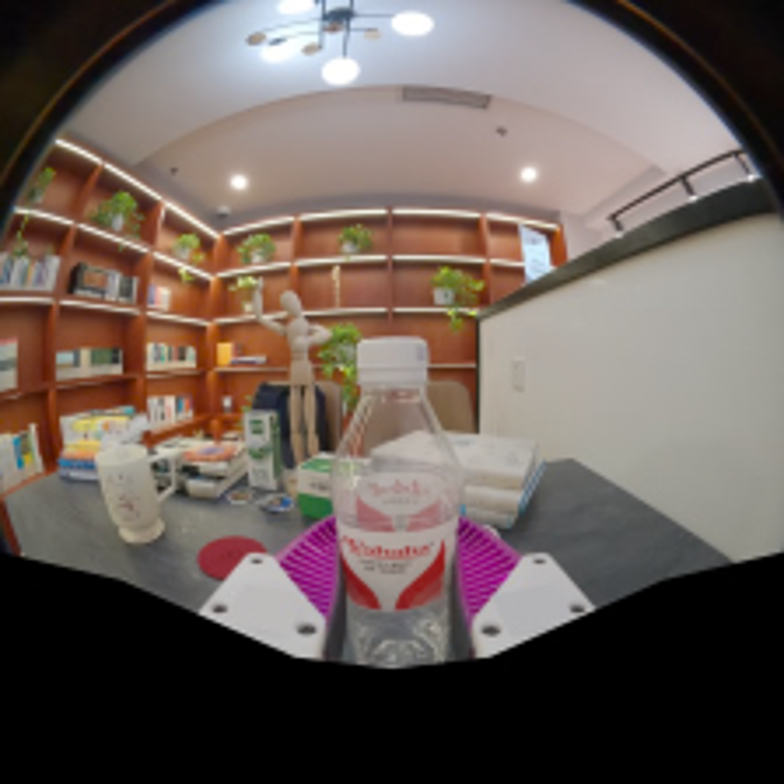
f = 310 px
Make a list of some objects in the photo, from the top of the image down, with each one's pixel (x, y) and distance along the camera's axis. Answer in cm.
- green potted plant: [355, 239], 223.2 cm
- green potted plant: [187, 246], 182.4 cm
- green potted plant: [257, 250], 219.9 cm
- green potted plant: [243, 285], 226.9 cm
- green potted plant: [453, 288], 225.0 cm
- wooden mannequin figure: [292, 299], 44.5 cm
- wooden bookshelf: [190, 334], 222.0 cm
- green potted plant: [341, 355], 230.9 cm
- dark backpack: [267, 397], 110.8 cm
- green and white box: [264, 449], 47.2 cm
- green and white box: [313, 477], 38.7 cm
- red round coaster: [218, 558], 26.9 cm

